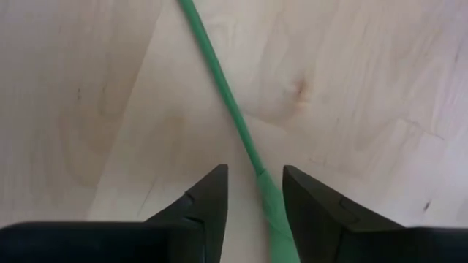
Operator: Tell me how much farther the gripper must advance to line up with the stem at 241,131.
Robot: 1.4 centimetres
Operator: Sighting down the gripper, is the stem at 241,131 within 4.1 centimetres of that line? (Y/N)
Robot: Y
